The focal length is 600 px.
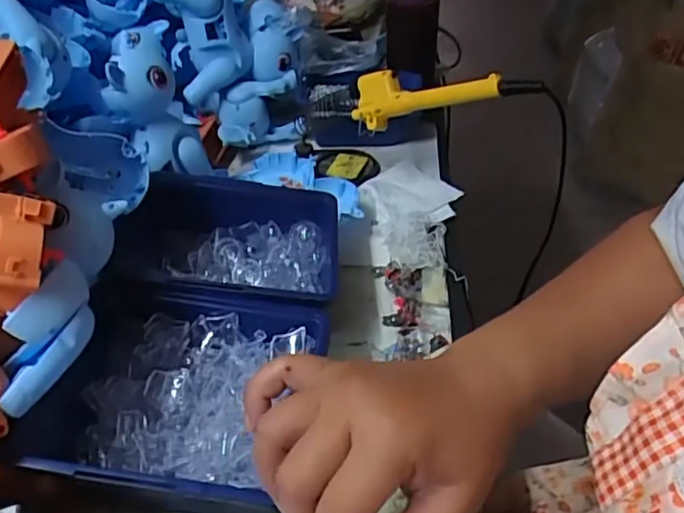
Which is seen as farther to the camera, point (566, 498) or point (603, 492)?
point (566, 498)

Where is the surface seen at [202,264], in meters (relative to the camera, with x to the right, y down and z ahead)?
(-0.116, 0.007, 0.497)

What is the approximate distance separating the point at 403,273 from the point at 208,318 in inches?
6.99

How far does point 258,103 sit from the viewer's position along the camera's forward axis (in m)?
0.674

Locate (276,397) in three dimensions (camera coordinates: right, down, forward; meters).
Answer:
(-0.033, 0.070, 0.297)

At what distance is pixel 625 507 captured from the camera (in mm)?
223

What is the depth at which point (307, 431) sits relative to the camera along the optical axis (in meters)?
0.263

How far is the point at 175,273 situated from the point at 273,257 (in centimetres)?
8.3

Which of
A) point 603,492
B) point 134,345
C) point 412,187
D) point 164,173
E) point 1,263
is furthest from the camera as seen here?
point 412,187

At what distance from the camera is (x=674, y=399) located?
22.4 cm

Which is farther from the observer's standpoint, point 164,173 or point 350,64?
point 350,64

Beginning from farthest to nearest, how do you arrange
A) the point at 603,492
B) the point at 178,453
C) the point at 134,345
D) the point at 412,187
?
the point at 412,187
the point at 134,345
the point at 178,453
the point at 603,492

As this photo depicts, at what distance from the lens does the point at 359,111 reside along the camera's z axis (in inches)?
22.38

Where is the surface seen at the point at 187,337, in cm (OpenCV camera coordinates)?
(-10.6, 5.5, 40.6)

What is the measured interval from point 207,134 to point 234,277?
0.800 feet

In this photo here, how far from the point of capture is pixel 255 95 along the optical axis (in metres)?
0.673

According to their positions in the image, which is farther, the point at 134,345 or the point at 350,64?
the point at 350,64

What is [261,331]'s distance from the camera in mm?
410

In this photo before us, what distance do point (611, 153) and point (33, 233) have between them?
5.736 ft

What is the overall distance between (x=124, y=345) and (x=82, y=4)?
0.405m

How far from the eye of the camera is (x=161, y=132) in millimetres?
527

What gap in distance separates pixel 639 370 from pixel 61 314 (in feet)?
0.898

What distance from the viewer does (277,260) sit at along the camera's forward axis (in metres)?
0.491
